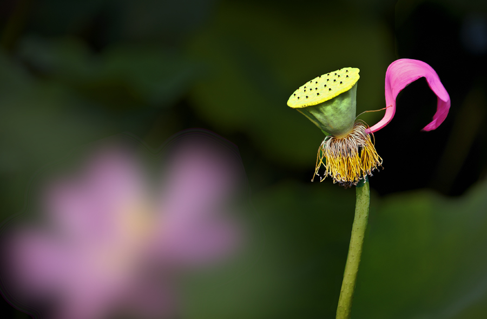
- the lotus flower at (341, 117) / the wilting petal at (407, 77) distance: 50 millimeters
- the lotus seed pod at (329, 101) to the green stalk at (354, 250) dist: 105 millimeters
- farther of the point at (484, 219) and the point at (321, 114): The point at (484, 219)
- depth reading for the wilting petal at (407, 77): 353 millimeters
- line length the point at (321, 114) to the point at (414, 66): 69 millimeters
- direct distance the point at (362, 189)–the point at (484, 219): 242 millimeters
- distance camera to the green stalk: 369 millimeters
